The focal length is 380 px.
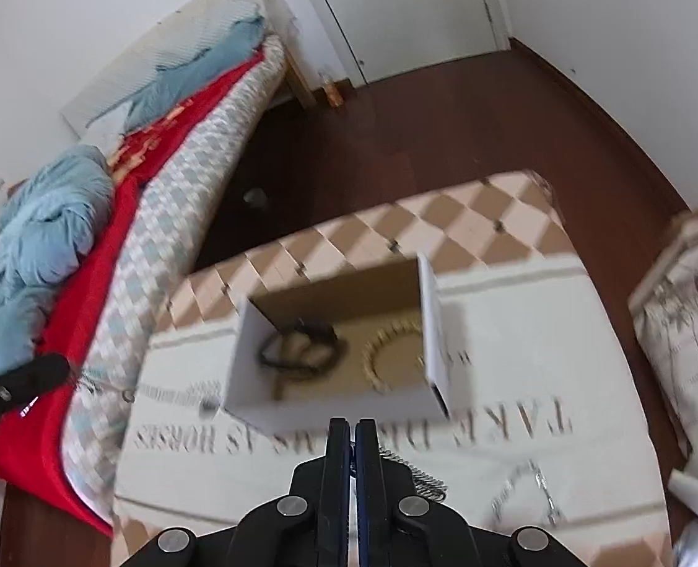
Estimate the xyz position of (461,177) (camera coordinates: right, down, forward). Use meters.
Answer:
(0.365, -0.353, 1.183)

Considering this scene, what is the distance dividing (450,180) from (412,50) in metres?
1.181

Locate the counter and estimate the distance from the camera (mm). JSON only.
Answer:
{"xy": [551, 456], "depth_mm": 238}

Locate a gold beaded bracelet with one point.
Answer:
(391, 360)

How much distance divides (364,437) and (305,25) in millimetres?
2202

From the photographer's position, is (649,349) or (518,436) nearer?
(518,436)

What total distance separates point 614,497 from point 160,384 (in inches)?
20.54

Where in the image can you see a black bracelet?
[301, 346]

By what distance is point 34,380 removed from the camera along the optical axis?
0.125 metres

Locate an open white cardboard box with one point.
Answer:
(255, 398)

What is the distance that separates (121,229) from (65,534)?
1213 mm

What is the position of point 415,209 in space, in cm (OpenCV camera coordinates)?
(8.2, -9.3, 46.5)

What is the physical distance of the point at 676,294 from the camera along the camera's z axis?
1.549 ft

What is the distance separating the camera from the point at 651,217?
0.811 m

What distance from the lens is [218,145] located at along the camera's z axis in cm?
98.9

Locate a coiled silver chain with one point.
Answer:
(418, 473)

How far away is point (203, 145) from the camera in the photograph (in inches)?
38.00

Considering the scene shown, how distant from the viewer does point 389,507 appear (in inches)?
3.07

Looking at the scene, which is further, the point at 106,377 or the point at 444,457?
the point at 106,377

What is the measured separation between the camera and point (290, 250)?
1.669 feet

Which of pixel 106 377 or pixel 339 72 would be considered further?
pixel 339 72

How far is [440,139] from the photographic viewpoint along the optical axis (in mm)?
1371
